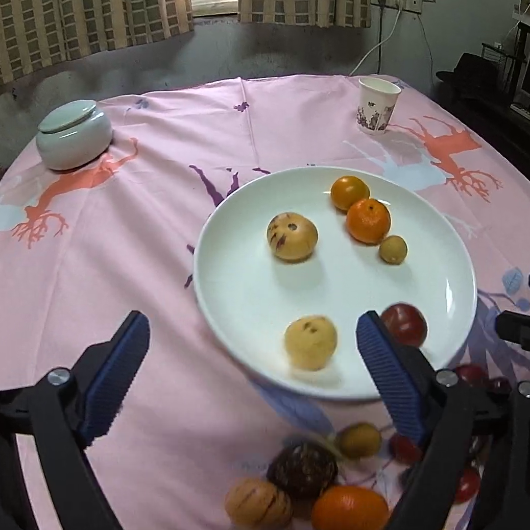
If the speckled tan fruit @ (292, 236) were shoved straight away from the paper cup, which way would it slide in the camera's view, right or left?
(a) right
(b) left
(b)
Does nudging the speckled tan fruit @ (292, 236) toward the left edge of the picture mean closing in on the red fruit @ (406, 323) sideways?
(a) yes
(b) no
(b)
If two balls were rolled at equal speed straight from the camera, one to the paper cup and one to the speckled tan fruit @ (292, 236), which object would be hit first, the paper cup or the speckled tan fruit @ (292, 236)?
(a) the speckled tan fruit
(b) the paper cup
(a)
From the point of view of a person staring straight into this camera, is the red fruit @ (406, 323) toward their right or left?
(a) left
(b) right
(a)
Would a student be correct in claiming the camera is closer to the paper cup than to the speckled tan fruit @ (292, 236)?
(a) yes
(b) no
(b)
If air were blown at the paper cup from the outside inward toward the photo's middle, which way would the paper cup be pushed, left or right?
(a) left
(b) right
(a)
